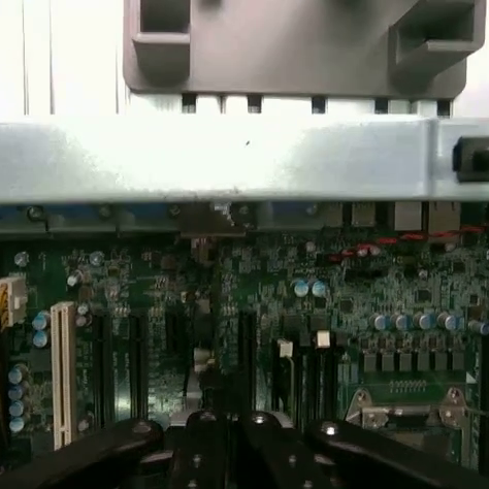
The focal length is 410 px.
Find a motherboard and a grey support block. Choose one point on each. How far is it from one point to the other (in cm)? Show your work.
Motherboard: pixel (357, 324), depth: about 23.3 cm
Grey support block: pixel (366, 49), depth: about 24.3 cm
Difference across the image: about 16.5 cm
Depth difference = 24.3 - 23.3 = 1.0 cm
Distance = sqrt(difference across the image^2 + depth difference^2) = sqrt(16.5^2 + 1.0^2) = 16.5 cm
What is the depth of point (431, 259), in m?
0.234
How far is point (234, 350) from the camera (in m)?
0.231
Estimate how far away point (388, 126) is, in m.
0.080
